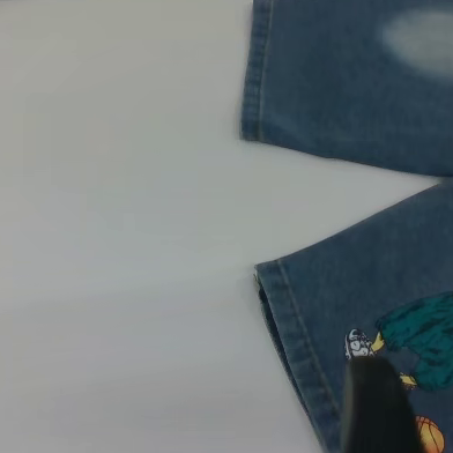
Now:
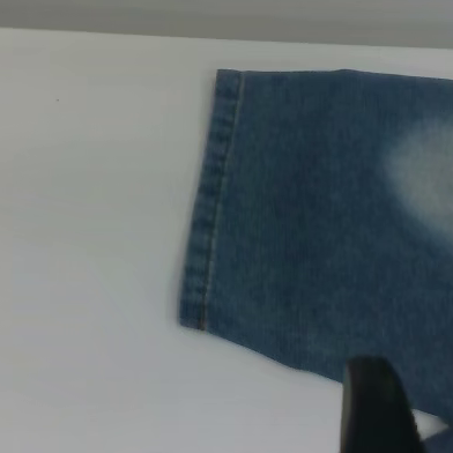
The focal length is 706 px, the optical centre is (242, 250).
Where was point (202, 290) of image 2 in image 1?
[256, 114]
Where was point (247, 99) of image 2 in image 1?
[276, 11]
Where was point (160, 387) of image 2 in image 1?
[232, 170]
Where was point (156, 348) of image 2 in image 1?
[227, 149]
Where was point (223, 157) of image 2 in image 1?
[263, 46]
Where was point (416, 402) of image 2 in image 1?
[419, 165]
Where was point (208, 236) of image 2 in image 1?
[257, 88]
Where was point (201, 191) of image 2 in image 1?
[250, 65]
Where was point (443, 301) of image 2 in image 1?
[434, 107]
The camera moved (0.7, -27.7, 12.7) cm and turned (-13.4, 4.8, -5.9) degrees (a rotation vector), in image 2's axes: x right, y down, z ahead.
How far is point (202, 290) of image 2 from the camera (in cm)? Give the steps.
Match in image 1: (256, 114)
Lens distortion: small
With the camera's turn undone = (256, 114) rotated by (13.4, -4.8, 5.9) degrees = (219, -70)
Parallax in y = -70 - 290 = -360 px
Pixels from centre = -70 - 250 = -320 px
Depth = (focal length * move down - pixels from centre * move ahead) / parallax = (706 * (-27.7) - (-320) * 12.7) / (-360) = (-19556.2 - (-4064)) / (-360) = -15492.2 / (-360) = 43.0 cm
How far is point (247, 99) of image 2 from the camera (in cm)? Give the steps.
Match in image 1: (276, 11)
Lens distortion: small
With the camera's turn undone = (276, 11) rotated by (13.4, -4.8, 5.9) degrees = (254, -189)
Parallax in y = -189 - 99 = -288 px
Pixels from centre = -189 - 250 = -439 px
Depth = (focal length * move down - pixels from centre * move ahead) / parallax = (706 * (-27.7) - (-439) * 12.7) / (-288) = (-19556.2 - (-5575.3)) / (-288) = -13980.9 / (-288) = 48.5 cm
